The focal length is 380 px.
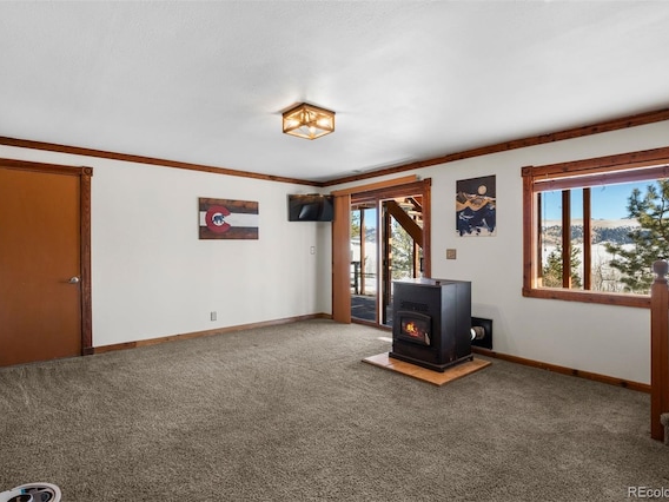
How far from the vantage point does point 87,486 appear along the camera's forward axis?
203 centimetres

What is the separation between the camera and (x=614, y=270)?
12.8 feet

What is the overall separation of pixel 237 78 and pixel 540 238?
141 inches

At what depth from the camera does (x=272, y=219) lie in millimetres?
6251

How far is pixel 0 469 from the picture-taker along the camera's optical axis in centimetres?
216

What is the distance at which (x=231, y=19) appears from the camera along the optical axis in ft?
6.52

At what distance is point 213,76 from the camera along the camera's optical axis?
2627 mm

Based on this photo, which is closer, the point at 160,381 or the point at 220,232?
the point at 160,381

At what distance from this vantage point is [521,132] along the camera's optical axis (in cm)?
400

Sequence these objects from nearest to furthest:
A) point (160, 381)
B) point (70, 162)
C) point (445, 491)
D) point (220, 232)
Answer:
point (445, 491) < point (160, 381) < point (70, 162) < point (220, 232)

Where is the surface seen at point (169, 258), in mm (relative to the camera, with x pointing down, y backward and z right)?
(105, -5125, -2263)

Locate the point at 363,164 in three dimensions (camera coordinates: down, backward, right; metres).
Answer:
(-1.25, -5.46, 0.41)

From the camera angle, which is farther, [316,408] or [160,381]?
[160,381]

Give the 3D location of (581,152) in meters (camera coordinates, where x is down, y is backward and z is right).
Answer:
(-0.98, -3.84, 2.47)

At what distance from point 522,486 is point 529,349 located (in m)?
2.42

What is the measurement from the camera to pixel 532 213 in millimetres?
4215

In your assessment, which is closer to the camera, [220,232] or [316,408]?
[316,408]

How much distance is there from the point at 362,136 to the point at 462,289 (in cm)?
197

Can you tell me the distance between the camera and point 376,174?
5.97 metres

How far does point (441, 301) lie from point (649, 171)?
2200 mm

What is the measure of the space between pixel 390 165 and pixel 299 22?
3726mm

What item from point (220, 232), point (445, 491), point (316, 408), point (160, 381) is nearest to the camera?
point (445, 491)

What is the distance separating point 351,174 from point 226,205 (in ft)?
6.80
